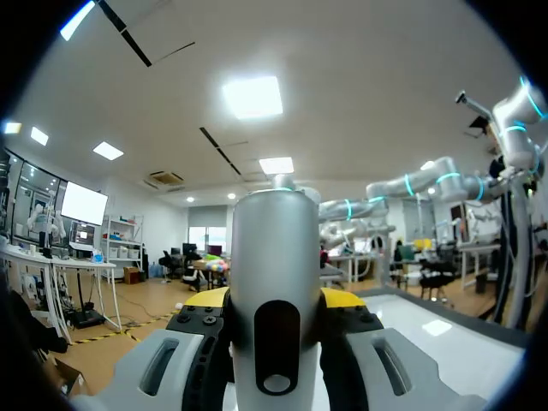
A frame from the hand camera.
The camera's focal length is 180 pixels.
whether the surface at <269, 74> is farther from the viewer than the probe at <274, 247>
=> yes
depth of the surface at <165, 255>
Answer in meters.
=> Depth: 4.381 m.
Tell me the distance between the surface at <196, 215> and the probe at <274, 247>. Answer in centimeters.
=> Close to 603.1 cm.
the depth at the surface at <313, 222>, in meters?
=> It's 0.095 m away.
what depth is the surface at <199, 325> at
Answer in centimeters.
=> Close to 6.1 cm.
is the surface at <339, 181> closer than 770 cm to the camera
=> yes
